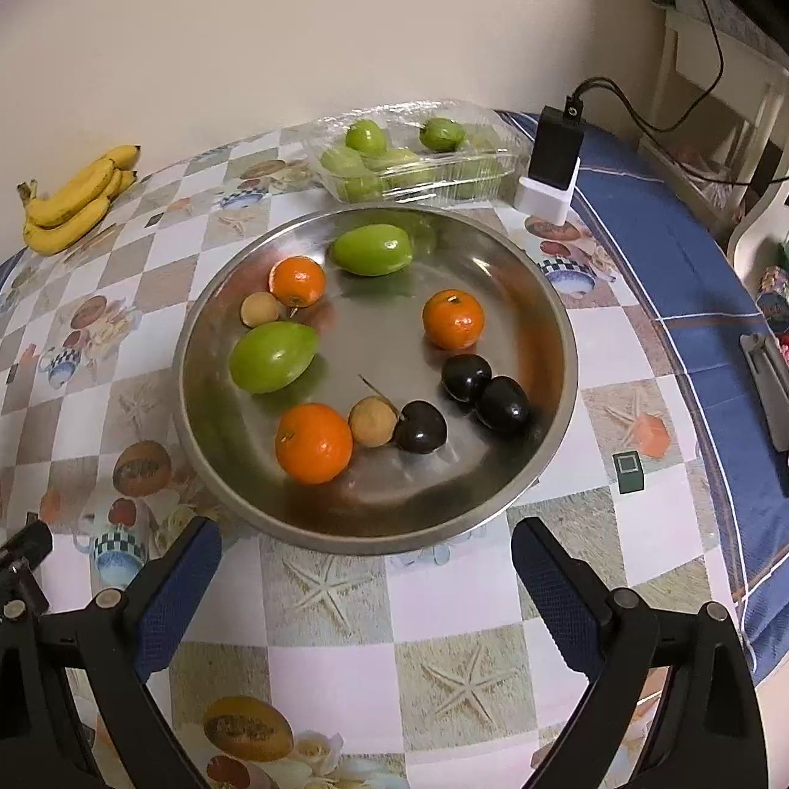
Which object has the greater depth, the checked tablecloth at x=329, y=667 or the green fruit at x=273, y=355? the green fruit
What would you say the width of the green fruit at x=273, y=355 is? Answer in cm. 5.4 centimetres
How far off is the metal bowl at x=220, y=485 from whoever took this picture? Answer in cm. 17.2 centimetres
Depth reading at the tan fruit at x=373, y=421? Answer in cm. 19.0 centimetres
